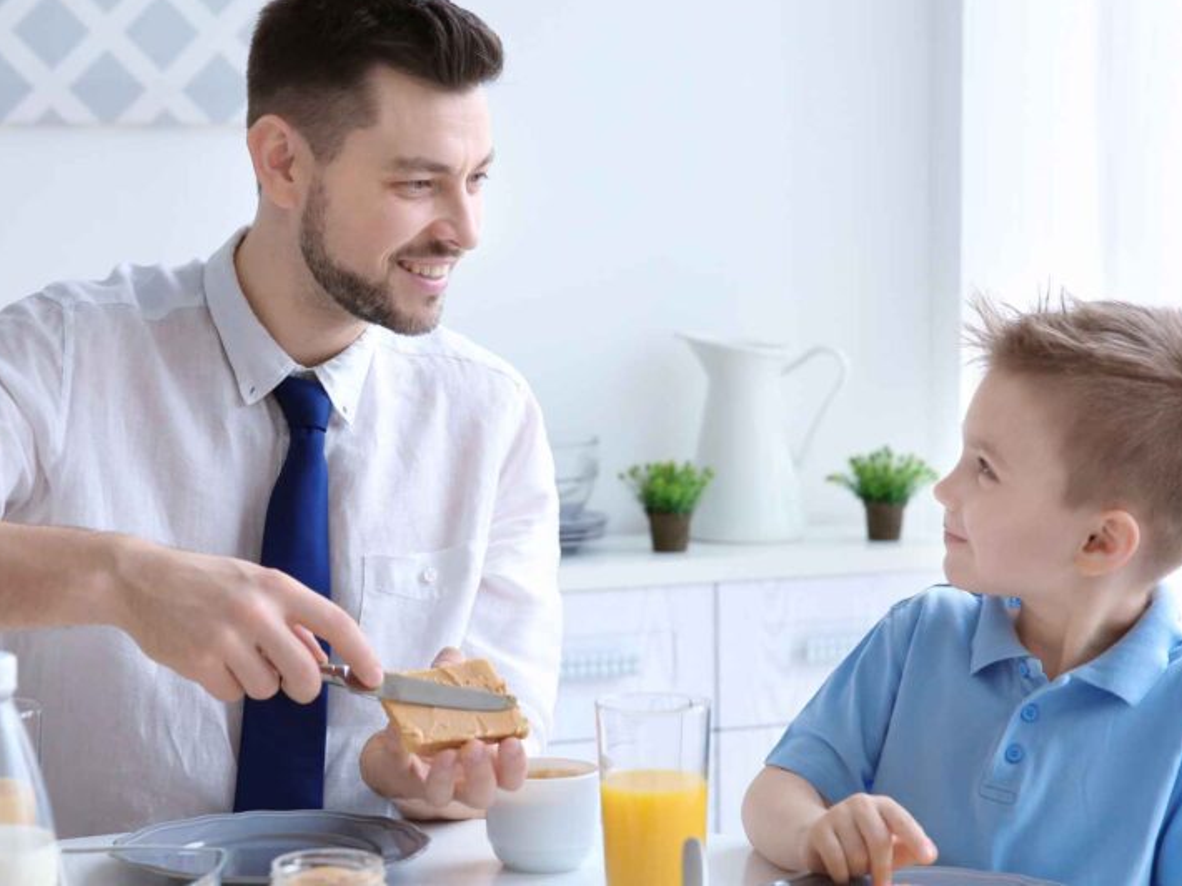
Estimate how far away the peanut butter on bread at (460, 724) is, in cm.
154.0
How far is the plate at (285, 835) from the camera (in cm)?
159.3
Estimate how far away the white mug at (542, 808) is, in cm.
156.1
